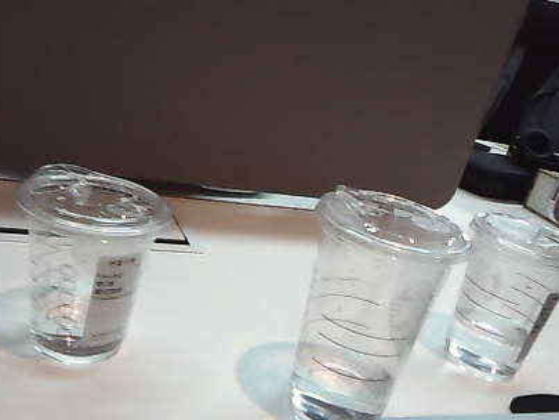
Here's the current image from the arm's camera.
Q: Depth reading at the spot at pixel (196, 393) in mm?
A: roughly 416 millimetres
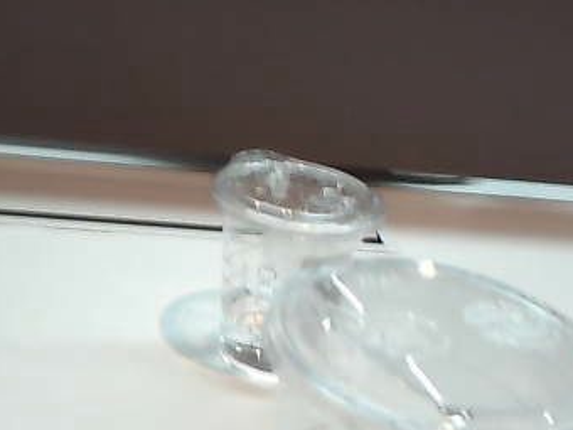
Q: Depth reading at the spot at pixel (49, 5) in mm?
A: roughly 640 millimetres
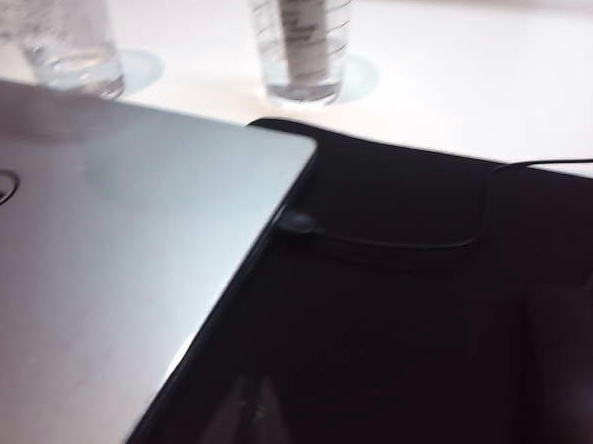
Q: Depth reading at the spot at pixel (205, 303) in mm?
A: roughly 195 millimetres
